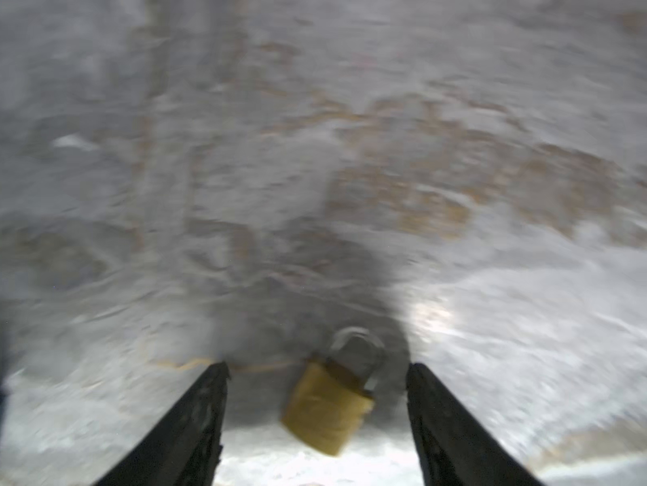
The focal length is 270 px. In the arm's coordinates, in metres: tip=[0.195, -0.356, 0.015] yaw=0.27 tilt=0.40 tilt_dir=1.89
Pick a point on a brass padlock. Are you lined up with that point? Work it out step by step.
Brass padlock: pixel (326, 410)
Spot straight below the gripper: (316, 384)
Offset right in the picture ~ 0.003 m
Offset up in the picture ~ -0.007 m
Picture right, in the arm's axes = (cos(yaw), sin(yaw)) = (cos(0.27), sin(0.27)) = (0.964, 0.267)
Picture up, in the arm's axes = (-sin(yaw), cos(yaw)) = (-0.267, 0.964)
Move = offset right * picture right + offset up * picture up = 0.003 * (0.964, 0.267) + (-0.007) * (-0.267, 0.964) = (0.005, -0.006) m
New position = tip + move = (0.195, -0.356) + (0.005, -0.006) = (0.200, -0.362) m
Length of the move = sqrt(0.005**2 + (-0.006)**2) = 0.008 m
Lined up (within 0.02 m)? 0.008 < 0.02, so yes
